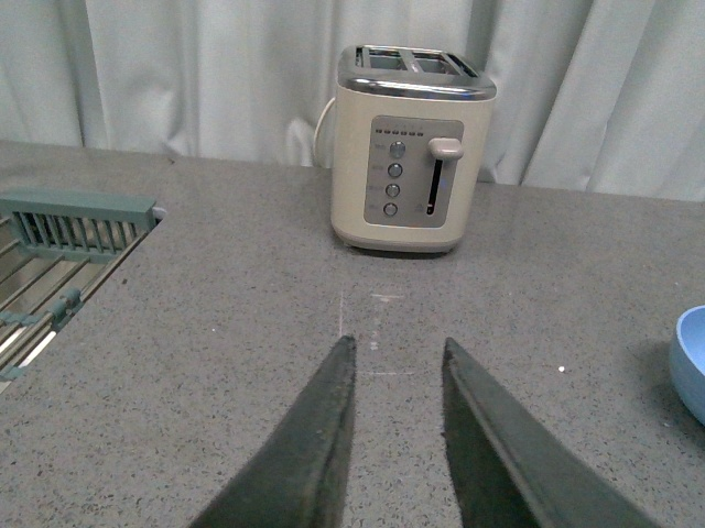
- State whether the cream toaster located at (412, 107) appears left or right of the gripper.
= right
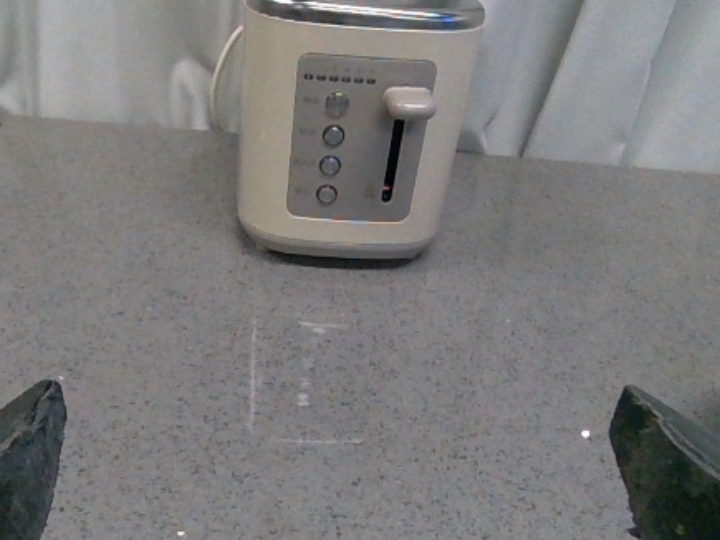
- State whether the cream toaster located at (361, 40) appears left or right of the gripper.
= right
